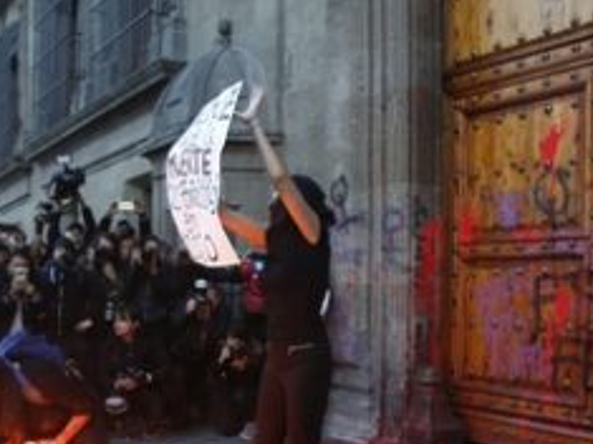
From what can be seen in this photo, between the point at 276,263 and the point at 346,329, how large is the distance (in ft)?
10.8

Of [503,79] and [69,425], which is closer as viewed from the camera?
[69,425]

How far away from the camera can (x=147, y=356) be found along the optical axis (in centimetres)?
780

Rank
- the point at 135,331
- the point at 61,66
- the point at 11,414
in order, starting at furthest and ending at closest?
the point at 61,66 > the point at 135,331 > the point at 11,414

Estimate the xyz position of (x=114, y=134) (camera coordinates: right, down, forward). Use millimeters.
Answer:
(-2879, -1328, 13377)

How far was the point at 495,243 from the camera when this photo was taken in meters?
6.40

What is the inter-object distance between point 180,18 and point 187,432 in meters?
5.77

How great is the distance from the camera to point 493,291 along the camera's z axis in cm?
639

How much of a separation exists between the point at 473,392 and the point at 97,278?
3.53m

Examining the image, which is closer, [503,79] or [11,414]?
[11,414]

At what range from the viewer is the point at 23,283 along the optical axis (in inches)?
282

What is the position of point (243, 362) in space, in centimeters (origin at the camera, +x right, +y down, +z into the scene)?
(-47, 126, 723)

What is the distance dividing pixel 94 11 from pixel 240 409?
956 cm

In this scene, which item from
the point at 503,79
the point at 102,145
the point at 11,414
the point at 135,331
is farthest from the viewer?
the point at 102,145

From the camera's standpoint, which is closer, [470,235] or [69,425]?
[69,425]

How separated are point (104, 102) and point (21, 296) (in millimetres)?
6658

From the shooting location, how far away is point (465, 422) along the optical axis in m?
6.57

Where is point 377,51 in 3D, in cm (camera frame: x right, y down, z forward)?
(67, -138, 707)

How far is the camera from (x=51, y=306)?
7.29m

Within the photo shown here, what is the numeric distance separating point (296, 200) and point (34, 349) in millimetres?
1571

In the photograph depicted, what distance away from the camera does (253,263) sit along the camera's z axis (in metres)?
7.67

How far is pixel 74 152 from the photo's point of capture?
15308 mm

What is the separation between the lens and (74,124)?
14941mm
